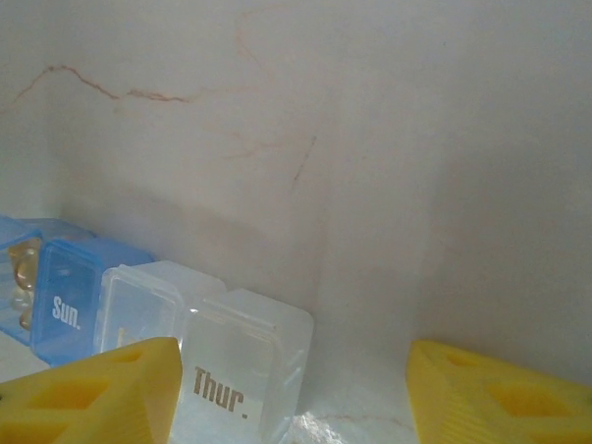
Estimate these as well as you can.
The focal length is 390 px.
What depth does the camera see pixel (469, 193) at?
a: 0.9 centimeters b: 4.0 centimeters c: 1.9 centimeters d: 8.7 centimeters

d: 8.7 centimeters

What depth does the camera see the table at (418, 131) at?
a: 6.0 centimeters b: 9.1 centimeters c: 2.6 centimeters d: 4.0 centimeters

b: 9.1 centimeters

What depth does the camera see the pill box at (148, 312) at?
a: 4.8 centimeters b: 20.7 centimeters c: 10.0 centimeters d: 2.3 centimeters

c: 10.0 centimeters

What depth does the camera see pixel (208, 107) at?
a: 11.5 centimeters b: 21.0 centimeters

a: 11.5 centimeters

